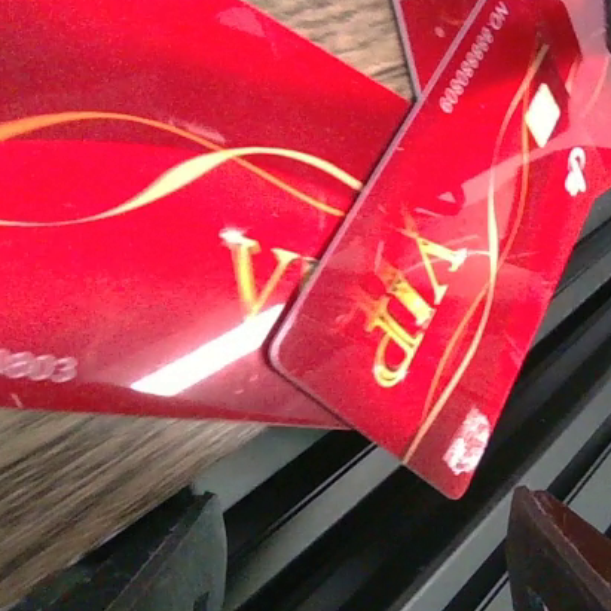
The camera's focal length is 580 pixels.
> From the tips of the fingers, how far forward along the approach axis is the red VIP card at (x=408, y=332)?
It's 1.6cm.
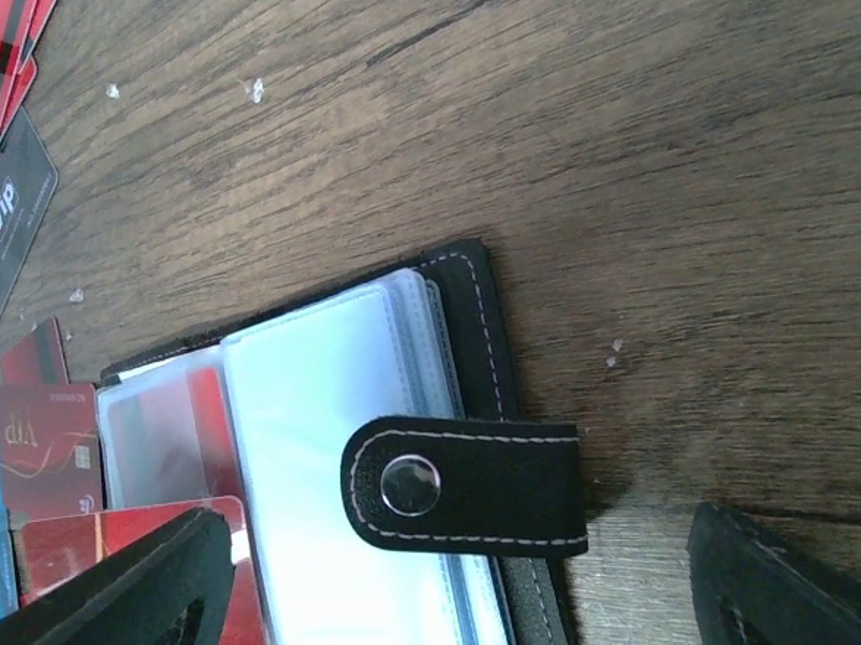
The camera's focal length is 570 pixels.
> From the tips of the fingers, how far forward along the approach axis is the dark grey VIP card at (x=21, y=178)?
It's 16.4cm.
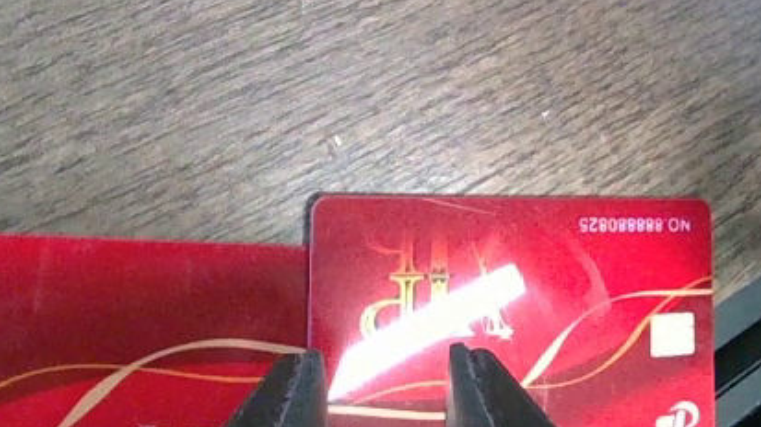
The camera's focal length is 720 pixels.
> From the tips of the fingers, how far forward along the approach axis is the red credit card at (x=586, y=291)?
It's 4.1cm.
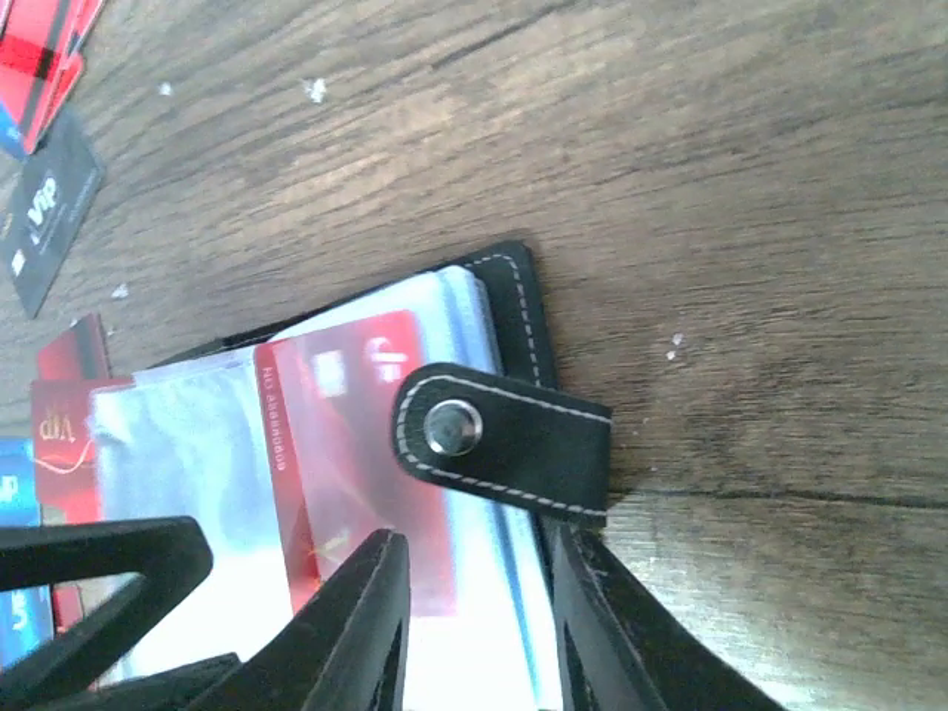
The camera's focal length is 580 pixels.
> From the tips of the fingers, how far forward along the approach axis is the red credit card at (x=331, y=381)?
It's 5.1cm.
